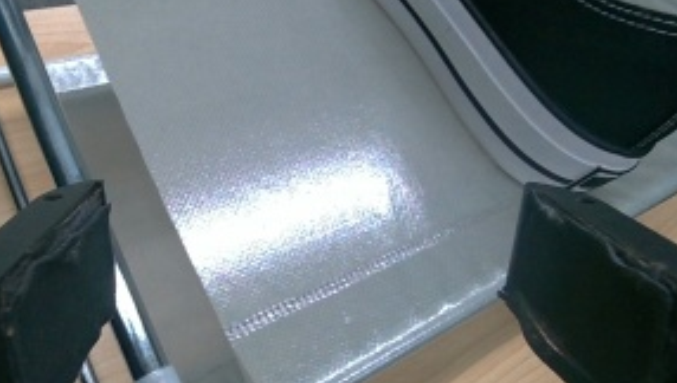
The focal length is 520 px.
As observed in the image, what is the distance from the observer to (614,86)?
0.586 ft

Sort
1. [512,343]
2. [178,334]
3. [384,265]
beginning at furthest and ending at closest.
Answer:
[512,343] → [178,334] → [384,265]

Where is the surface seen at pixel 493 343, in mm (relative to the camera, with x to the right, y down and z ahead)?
(120, 120, 411)

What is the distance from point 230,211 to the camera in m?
0.151

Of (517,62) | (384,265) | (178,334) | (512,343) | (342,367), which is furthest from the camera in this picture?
(512,343)

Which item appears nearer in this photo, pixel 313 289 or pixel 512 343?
pixel 313 289

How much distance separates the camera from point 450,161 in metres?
0.199

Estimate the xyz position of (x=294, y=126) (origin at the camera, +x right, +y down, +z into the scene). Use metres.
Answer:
(-0.015, -0.022, 0.176)

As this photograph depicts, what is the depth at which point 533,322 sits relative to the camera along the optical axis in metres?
0.100

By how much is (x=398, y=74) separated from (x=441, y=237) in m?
0.070

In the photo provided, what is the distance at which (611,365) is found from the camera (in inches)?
3.25

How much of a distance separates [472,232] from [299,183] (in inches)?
2.55

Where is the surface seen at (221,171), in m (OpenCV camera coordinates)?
(-0.036, -0.006, 0.156)

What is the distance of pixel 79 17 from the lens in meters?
0.380

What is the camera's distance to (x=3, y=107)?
0.326 m

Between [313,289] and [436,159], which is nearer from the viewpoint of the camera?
[313,289]

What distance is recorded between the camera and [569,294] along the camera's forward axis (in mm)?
91

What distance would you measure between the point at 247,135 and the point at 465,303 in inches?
3.49

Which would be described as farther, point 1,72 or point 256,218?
point 1,72

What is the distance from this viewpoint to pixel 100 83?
361mm

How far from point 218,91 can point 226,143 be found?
20 millimetres

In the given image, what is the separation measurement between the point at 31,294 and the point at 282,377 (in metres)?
0.079

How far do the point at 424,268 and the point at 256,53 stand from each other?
0.311 feet
